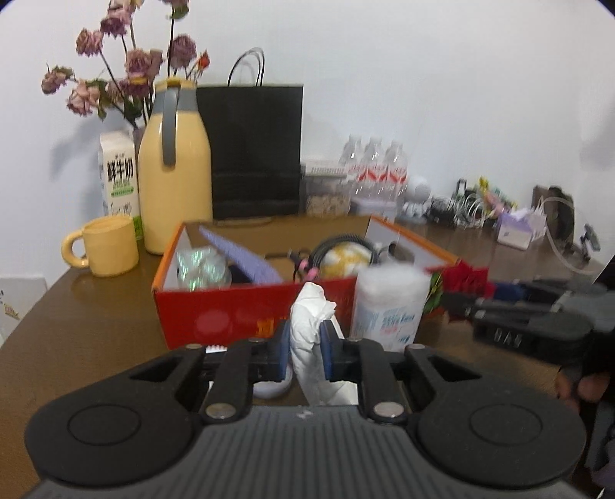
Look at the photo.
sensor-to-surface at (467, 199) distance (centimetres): 79
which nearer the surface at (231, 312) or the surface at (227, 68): surface at (231, 312)
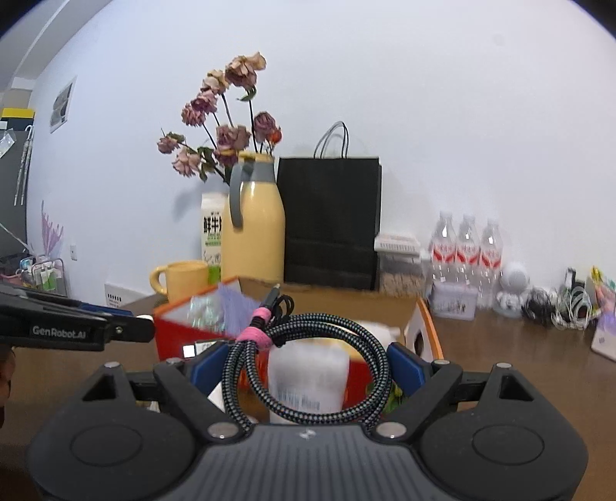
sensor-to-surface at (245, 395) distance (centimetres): 28
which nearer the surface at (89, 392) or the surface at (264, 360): surface at (89, 392)
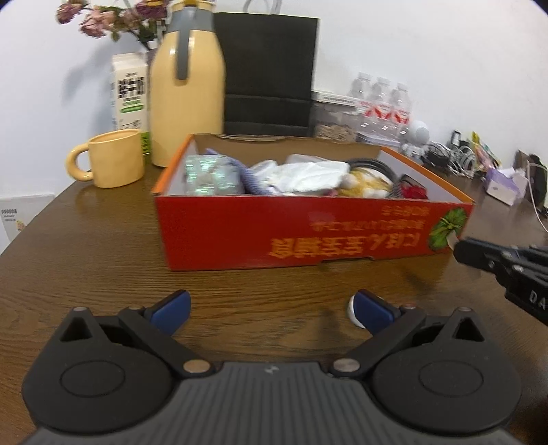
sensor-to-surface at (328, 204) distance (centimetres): 19
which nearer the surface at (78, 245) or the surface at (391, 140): surface at (78, 245)
